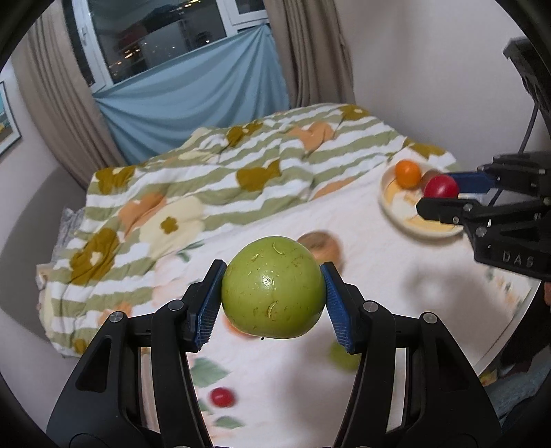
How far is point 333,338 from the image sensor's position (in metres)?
0.23

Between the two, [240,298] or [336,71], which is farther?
[336,71]

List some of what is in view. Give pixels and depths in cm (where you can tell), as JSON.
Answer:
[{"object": "tomato", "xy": [442, 187], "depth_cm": 13.0}, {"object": "cream bowl", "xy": [391, 203]}, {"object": "green apple", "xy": [274, 288], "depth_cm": 8.1}, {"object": "white cloth", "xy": [293, 221], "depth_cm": 39.0}]

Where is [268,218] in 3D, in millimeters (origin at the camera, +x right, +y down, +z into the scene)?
(-12, 15, 415)

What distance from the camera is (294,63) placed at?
3.774 ft

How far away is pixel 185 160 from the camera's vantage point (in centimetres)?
92.8

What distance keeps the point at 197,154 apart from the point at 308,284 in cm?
103.7

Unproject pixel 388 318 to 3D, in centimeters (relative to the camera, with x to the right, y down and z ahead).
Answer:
(4.4, 4.1, 6.5)

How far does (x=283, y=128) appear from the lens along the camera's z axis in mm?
1012

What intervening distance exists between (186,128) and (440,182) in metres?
1.55

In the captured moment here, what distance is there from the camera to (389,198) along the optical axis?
364mm

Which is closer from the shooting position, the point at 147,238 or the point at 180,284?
the point at 180,284

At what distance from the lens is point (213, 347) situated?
254 mm

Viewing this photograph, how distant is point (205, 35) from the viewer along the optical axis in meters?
0.99

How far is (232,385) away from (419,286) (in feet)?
0.98

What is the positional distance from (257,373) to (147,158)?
161.7 cm

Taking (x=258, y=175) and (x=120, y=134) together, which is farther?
(x=120, y=134)

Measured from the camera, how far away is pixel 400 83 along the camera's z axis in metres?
0.81
